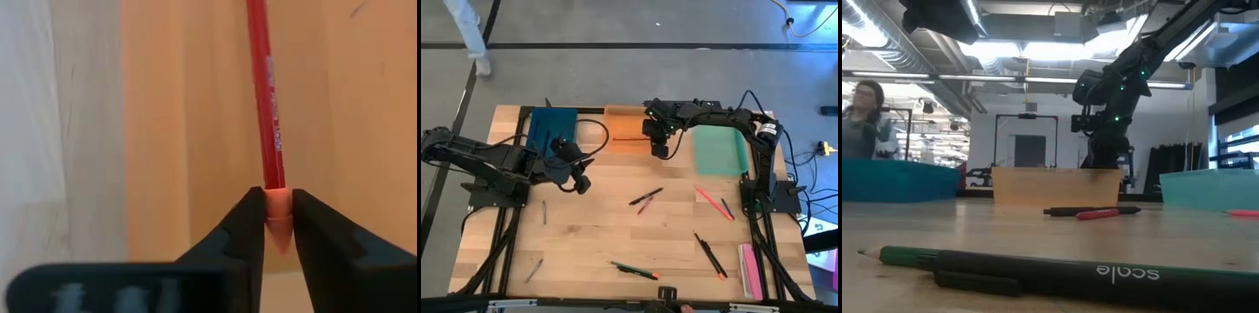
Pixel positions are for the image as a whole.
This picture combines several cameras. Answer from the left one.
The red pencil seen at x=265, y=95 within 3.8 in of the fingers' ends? yes
